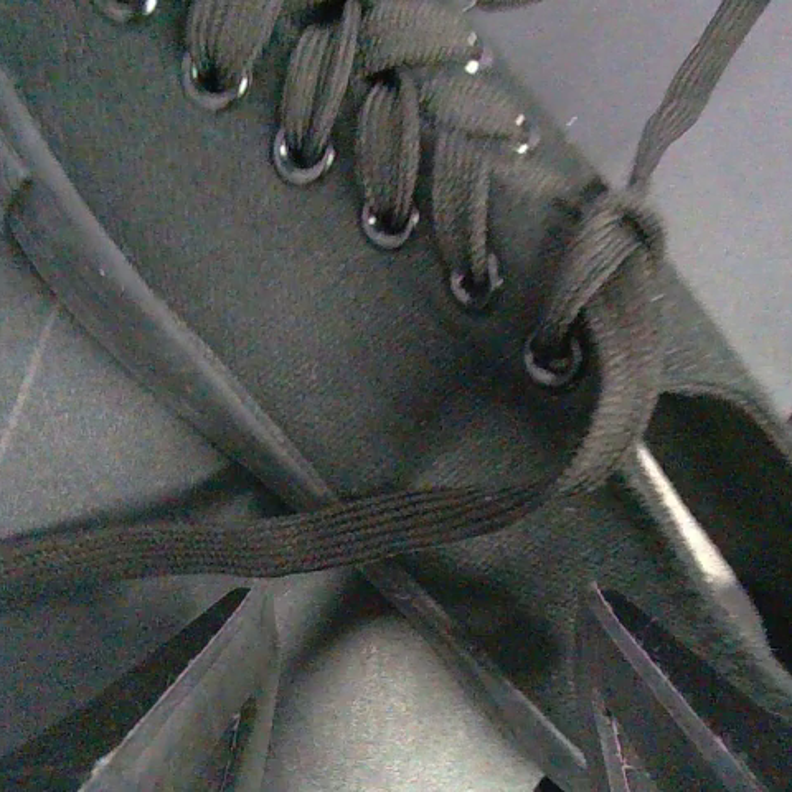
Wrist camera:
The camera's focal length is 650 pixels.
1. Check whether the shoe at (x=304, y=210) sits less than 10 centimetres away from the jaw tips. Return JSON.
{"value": true}
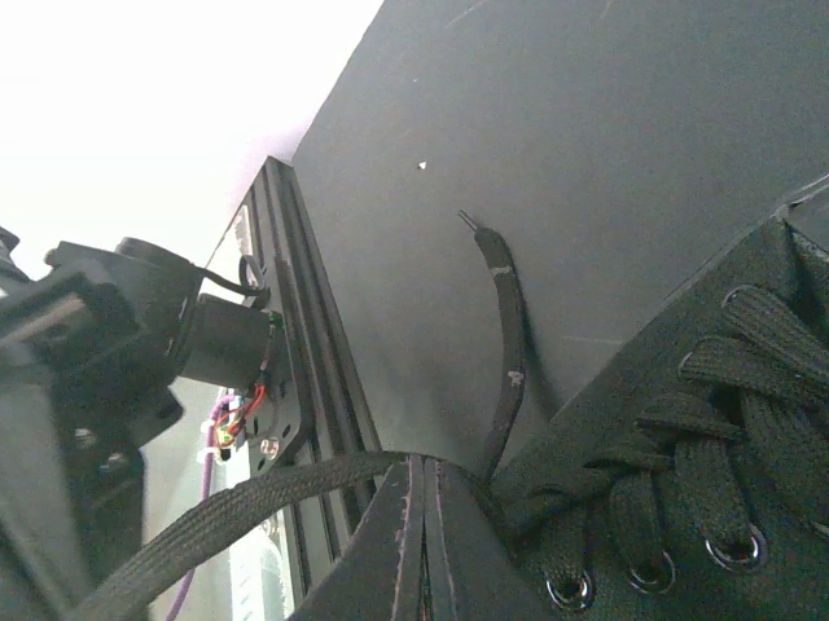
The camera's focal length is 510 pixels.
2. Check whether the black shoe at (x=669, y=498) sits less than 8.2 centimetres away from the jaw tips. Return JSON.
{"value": true}
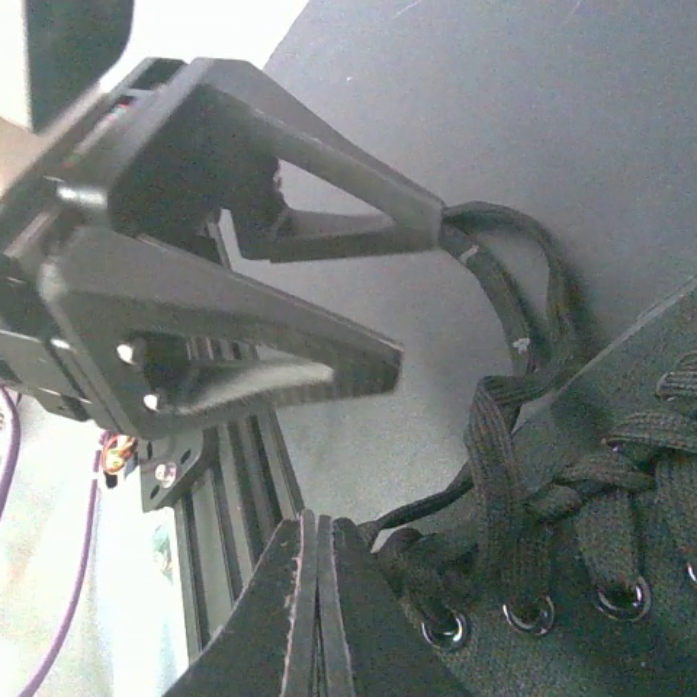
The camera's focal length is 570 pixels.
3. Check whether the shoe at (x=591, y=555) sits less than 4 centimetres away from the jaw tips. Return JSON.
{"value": false}
